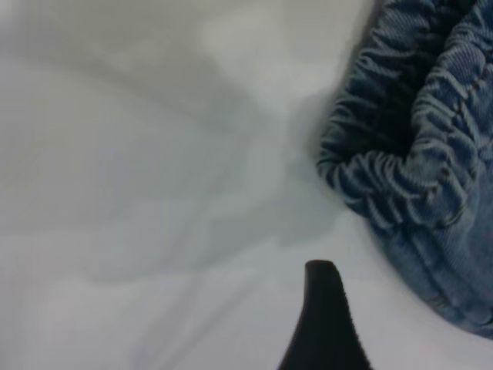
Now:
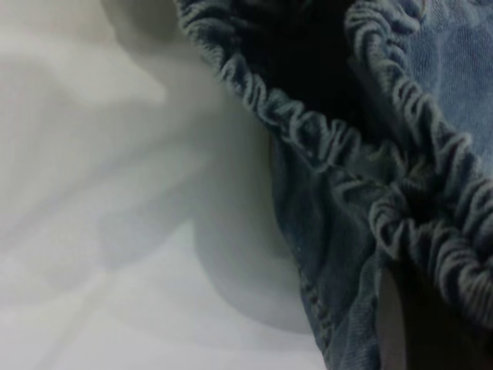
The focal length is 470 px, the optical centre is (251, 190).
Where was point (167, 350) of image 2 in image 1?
[379, 280]
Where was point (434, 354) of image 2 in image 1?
on the gripper
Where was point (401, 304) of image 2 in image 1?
on the gripper
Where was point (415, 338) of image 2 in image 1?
on the gripper
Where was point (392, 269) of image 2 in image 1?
on the gripper
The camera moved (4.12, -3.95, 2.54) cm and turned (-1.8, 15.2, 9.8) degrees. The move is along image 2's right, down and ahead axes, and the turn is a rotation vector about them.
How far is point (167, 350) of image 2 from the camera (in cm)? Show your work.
Same point in image 1: (379, 280)
Lens distortion: small
Without the rotation = (379, 280) rotated by (1.8, -15.2, -9.8) degrees = (263, 250)
Shift in y = 250 - 350 = -100 px
Pixels from centre = 250 - 190 = 60 px
Depth = (focal length * move down - pixels from centre * move ahead) / shift = (470 * (-3.95) - 60 * 2.54) / (-100) = (-1856.5 - 152.4) / (-100) = -2008.9 / (-100) = 20.1 cm
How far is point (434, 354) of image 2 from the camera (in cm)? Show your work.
Same point in image 1: it moves with the camera, so can't triangulate
Estimated depth ~ 8.3 cm
